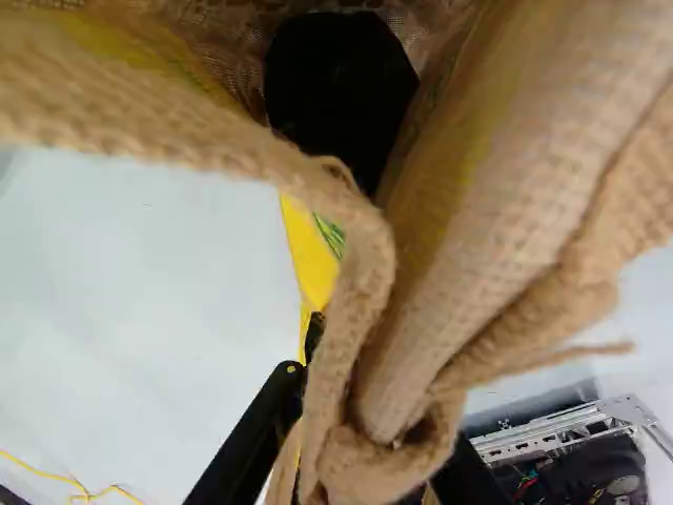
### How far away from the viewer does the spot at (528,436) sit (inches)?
18.9 in

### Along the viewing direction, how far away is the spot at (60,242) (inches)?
19.6 in

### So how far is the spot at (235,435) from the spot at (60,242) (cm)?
68.7 cm

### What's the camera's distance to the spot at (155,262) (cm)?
49.4 cm

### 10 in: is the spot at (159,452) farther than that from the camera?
yes

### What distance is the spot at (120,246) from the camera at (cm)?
48.7 cm

